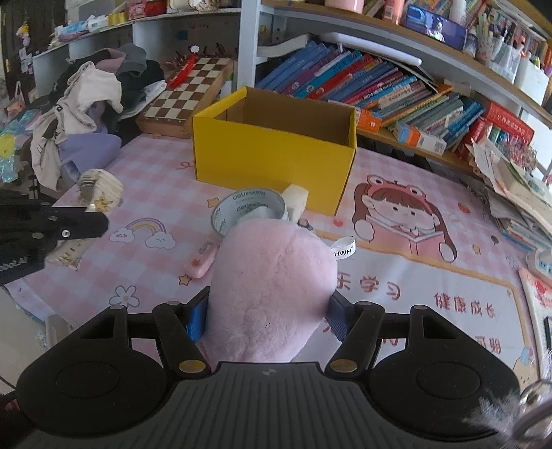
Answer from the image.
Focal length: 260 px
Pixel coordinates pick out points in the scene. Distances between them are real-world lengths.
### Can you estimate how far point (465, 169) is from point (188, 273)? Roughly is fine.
71 cm

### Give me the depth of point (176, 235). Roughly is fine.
33 cm

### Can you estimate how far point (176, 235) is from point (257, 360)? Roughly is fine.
27 cm

